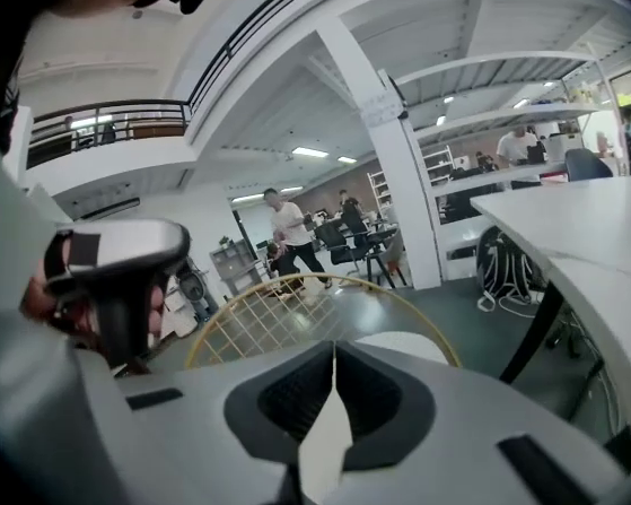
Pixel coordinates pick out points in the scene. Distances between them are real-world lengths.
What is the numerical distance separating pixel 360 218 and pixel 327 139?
2.414 meters

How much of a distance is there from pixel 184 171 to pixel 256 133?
1460mm

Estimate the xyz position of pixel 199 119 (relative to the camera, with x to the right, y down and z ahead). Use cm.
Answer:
(-150.4, -167.2, 164.4)

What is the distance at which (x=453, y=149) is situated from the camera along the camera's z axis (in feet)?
12.667

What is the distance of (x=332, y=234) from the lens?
2.439 metres

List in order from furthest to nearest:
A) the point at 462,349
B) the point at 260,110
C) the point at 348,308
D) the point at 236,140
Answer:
the point at 236,140, the point at 260,110, the point at 348,308, the point at 462,349

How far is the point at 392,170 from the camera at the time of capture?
1000 millimetres

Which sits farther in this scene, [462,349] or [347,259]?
[347,259]

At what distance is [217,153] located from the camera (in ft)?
7.930

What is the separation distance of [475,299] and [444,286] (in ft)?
0.929

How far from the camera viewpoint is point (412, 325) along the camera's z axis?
0.909 m

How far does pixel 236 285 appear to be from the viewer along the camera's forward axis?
3.469 metres

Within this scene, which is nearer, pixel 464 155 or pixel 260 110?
pixel 260 110

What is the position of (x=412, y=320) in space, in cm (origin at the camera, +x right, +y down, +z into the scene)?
(62.1, 44.1, 95.3)

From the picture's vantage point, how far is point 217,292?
2862mm

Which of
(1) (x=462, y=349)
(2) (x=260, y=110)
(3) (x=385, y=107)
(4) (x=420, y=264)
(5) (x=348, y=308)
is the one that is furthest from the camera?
(2) (x=260, y=110)

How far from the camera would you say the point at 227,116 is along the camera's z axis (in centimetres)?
157.3

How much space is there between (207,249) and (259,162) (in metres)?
2.103

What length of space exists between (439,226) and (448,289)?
469 millimetres

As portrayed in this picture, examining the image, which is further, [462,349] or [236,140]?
[236,140]

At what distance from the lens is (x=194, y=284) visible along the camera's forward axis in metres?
2.266

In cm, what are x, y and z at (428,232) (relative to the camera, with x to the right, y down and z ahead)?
(77.2, -14.4, 102.4)

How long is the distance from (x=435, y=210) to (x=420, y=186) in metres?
0.205
